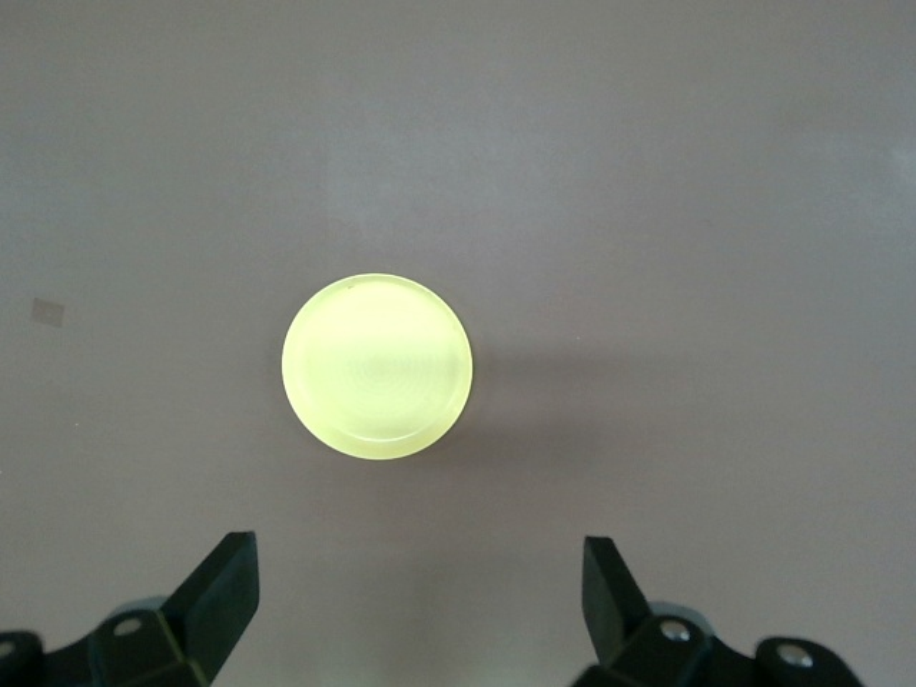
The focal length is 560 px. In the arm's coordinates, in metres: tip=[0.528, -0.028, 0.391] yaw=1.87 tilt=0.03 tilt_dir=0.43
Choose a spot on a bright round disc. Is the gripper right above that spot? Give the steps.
Bright round disc: at (378, 365)
Where the gripper would land: (445, 350)
Error right in the image ≈ -0.068 m
Error up in the image ≈ -0.016 m
Image right, in the arm's axes = (cos(yaw), sin(yaw)) = (cos(1.87), sin(1.87)) = (-0.295, 0.956)
Image up, in the arm's axes = (-sin(yaw), cos(yaw)) = (-0.956, -0.295)
Move = error right · image right + error up · image up = -0.068 · (-0.295, 0.956) + (-0.016) · (-0.956, -0.295) = (0.035, -0.060) m
New position = tip + move = (0.528, -0.028) + (0.035, -0.060) = (0.563, -0.088) m
Length of the move = √(0.035² + (-0.060)²) = 0.069 m
Lined up (within 0.02 m)? 0.069 ≥ 0.02, so no
